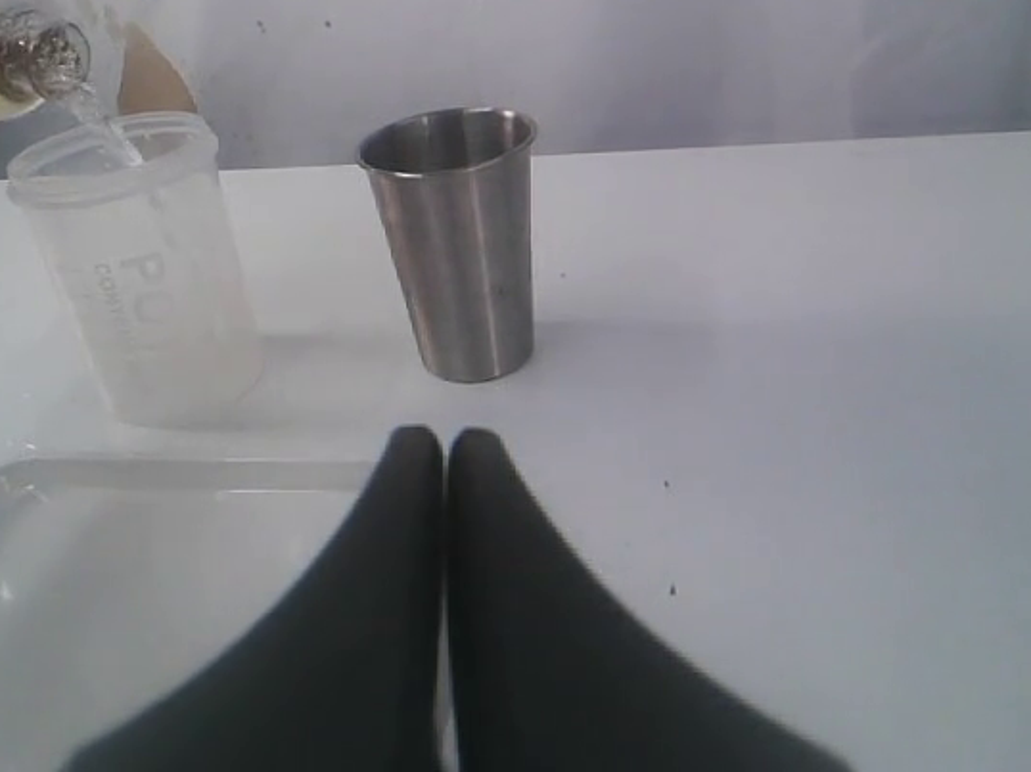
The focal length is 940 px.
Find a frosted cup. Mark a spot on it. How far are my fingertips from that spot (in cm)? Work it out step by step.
Where the fingertips would meet: pixel (442, 537), depth ≈ 12.0 cm
Frosted cup: pixel (133, 236), depth ≈ 45.5 cm
Forward = object depth − fingertip depth = 45.5 − 12.0 = 33.5 cm
Right of the fingertips ≈ -14.4 cm
Down from the fingertips ≈ -5.1 cm
Total distance = √(forward² + right² + down²) = √(33.5² + (-14.4)² + (-5.1)²) = 36.8 cm
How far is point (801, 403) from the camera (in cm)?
43.9
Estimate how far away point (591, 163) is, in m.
0.757
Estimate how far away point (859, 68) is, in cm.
77.9
